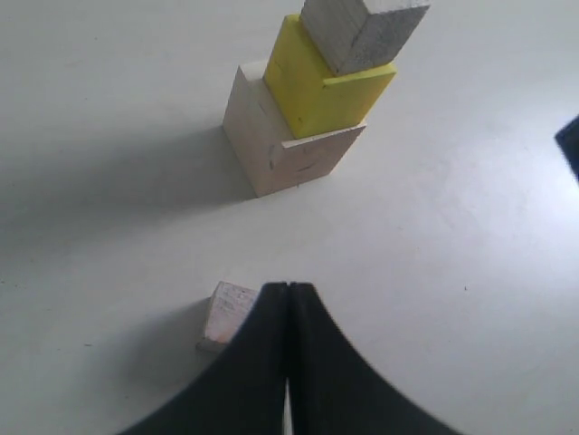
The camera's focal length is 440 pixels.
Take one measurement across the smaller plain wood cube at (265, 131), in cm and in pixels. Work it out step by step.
Actual span ≈ 10.8 cm
Edge pixels: (227, 107), (330, 171)
Span in the image = sqrt((330 - 227)^2 + (171 - 107)^2) = 121 px
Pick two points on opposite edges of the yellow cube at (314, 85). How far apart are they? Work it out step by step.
Actual span ≈ 8.2 cm
Edge pixels: (268, 62), (367, 112)
Span in the image = sqrt((367 - 268)^2 + (112 - 62)^2) = 111 px
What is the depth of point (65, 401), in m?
0.28
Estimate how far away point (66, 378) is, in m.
0.29
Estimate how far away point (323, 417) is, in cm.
6.2
